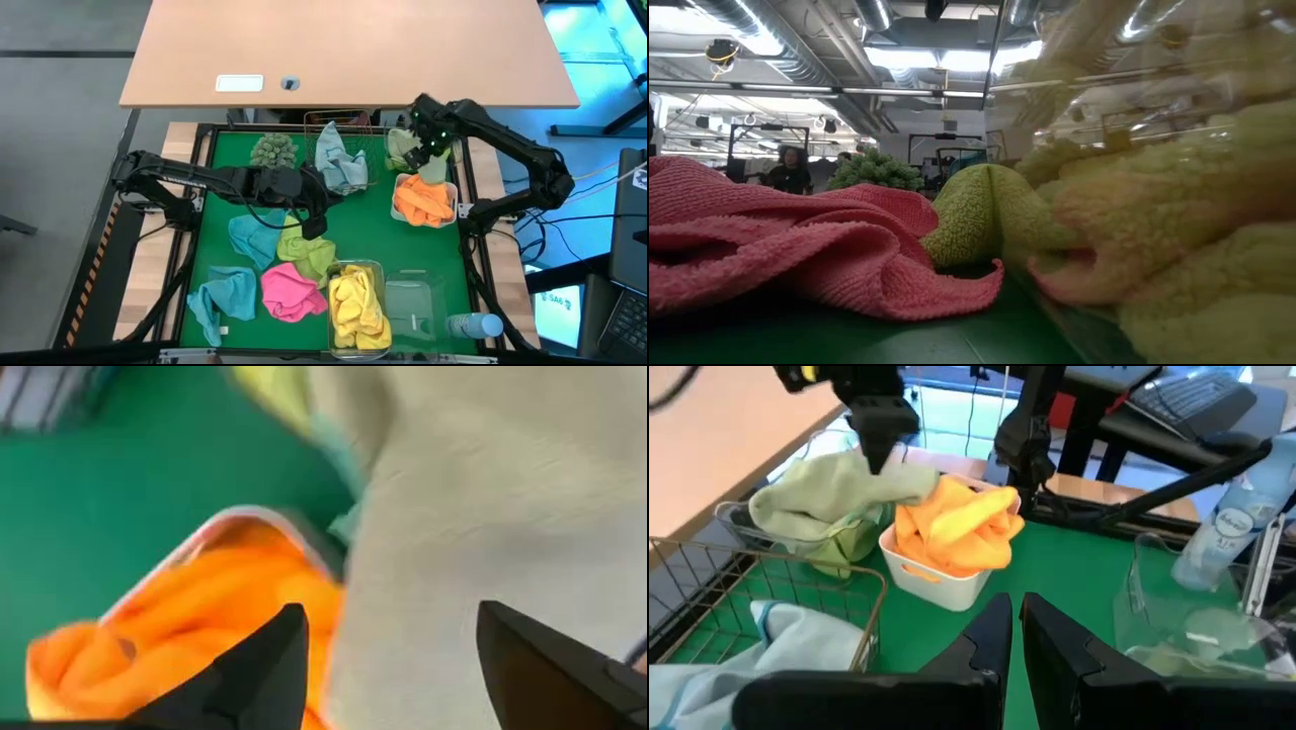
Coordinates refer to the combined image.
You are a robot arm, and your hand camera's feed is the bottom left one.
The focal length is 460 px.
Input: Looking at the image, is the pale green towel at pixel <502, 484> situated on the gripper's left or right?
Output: Right.
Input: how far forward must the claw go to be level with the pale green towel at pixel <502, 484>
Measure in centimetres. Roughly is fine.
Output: 5 cm.
